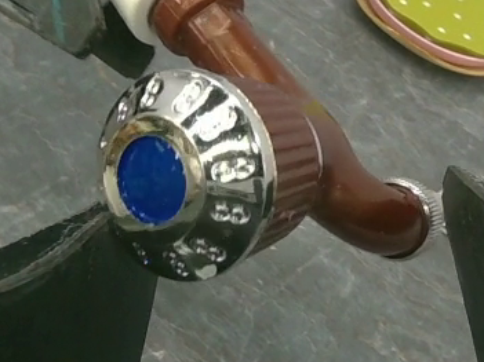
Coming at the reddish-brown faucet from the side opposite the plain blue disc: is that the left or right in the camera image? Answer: Right.
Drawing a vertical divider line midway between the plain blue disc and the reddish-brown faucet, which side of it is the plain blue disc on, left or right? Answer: Left.
